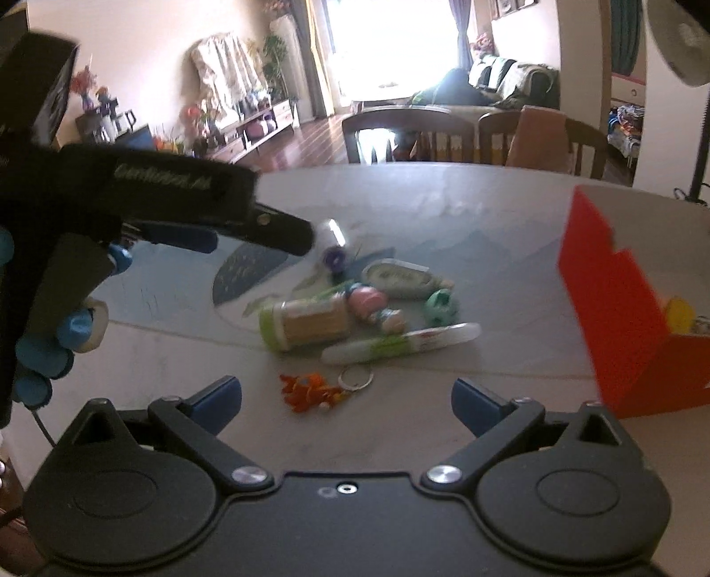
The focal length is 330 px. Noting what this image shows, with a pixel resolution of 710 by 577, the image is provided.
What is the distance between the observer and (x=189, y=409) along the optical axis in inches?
3.38

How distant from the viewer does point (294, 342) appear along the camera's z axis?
0.302 m

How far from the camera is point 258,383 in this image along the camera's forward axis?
287 millimetres

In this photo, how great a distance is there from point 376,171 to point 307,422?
0.490 metres

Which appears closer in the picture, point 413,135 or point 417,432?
point 417,432

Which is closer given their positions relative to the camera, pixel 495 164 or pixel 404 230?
pixel 404 230

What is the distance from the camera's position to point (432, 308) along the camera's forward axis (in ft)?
0.964

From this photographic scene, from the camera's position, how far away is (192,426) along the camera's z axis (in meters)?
0.072

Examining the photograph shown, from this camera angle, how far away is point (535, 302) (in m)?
0.296

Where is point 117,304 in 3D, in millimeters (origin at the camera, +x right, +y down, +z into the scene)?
(-352, -1, 427)

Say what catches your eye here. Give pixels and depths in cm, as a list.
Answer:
- orange keychain (311, 393): 26.3 cm

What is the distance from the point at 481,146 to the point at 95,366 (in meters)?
1.044

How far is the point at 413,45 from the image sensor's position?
2924mm

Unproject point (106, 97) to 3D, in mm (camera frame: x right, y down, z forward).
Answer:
(-1583, -1376, 1440)

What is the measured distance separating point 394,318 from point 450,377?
7.1 cm

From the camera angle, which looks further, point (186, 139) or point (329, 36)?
point (329, 36)

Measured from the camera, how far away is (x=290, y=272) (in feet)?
1.315

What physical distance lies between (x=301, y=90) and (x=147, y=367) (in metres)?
4.067
